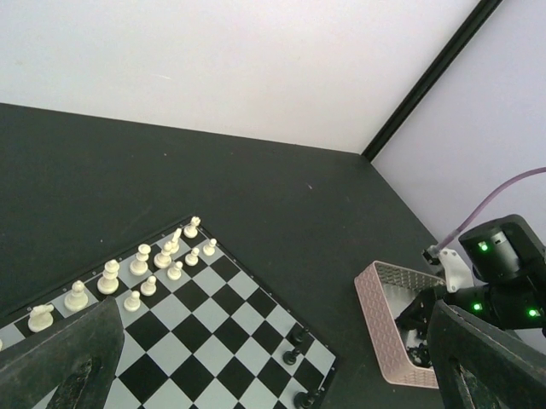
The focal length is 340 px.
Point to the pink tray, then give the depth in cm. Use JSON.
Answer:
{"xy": [380, 319], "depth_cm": 47.5}

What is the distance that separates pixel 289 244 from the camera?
1.772ft

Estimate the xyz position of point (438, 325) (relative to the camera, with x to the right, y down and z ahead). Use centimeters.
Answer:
(4.4, 3.2, 8.9)

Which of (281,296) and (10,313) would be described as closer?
(10,313)

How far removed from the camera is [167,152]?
56.4 cm

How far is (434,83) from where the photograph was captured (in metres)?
0.851

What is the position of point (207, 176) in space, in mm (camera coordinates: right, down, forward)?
(-112, -51, 566)

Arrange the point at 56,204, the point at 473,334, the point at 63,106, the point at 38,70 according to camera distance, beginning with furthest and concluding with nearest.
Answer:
the point at 63,106
the point at 38,70
the point at 56,204
the point at 473,334

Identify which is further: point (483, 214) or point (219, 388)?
point (483, 214)

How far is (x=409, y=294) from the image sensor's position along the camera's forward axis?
0.593 m

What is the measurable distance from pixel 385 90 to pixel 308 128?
22.0cm

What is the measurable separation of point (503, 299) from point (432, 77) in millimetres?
651

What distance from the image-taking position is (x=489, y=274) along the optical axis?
381mm

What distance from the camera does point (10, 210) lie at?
36.6 cm

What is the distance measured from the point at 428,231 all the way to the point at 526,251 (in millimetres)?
471

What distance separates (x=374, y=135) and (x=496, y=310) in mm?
668

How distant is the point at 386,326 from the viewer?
0.462m

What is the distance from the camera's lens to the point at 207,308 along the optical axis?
0.377 meters
